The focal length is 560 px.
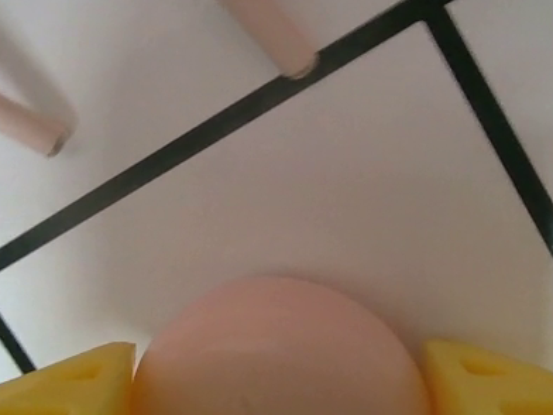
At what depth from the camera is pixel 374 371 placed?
3.15 inches

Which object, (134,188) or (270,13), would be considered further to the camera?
(134,188)

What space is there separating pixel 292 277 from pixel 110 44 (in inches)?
1.96

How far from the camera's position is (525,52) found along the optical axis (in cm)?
7.9

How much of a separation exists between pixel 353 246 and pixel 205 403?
0.034m

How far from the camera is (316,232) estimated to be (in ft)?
0.307

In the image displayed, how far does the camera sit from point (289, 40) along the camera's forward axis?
0.080 m

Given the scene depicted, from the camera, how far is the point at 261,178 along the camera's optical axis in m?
0.093

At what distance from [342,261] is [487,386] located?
0.096 feet

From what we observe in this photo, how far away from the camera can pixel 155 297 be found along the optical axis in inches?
4.06

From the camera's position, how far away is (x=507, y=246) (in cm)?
8.8

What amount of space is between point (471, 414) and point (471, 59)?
4.9cm

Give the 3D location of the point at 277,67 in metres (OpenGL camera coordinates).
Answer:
(0.000, 0.021, -0.083)

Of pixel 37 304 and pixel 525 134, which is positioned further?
pixel 37 304

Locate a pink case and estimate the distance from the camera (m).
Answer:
(284,387), 0.079 m

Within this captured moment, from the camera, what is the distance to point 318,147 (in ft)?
0.293

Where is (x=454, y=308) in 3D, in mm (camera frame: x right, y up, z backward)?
(29, -16, -93)

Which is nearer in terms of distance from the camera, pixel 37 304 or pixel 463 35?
pixel 463 35
